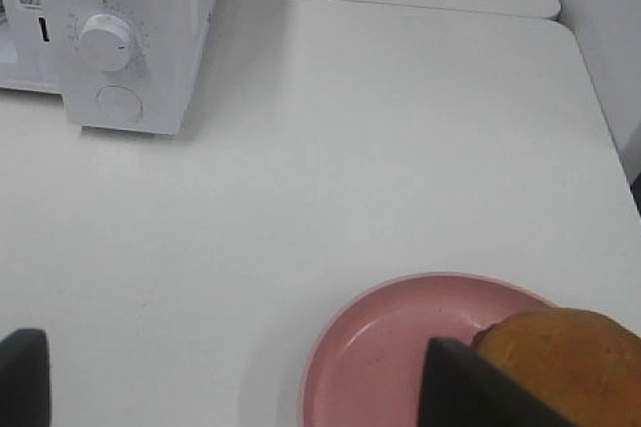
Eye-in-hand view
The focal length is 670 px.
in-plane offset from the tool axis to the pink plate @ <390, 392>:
right: 3.8 in / down: 7.2 in
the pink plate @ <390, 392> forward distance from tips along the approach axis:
9.5 in
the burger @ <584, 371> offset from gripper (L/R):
right: 6.7 in
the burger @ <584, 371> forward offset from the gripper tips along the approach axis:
6.9 in
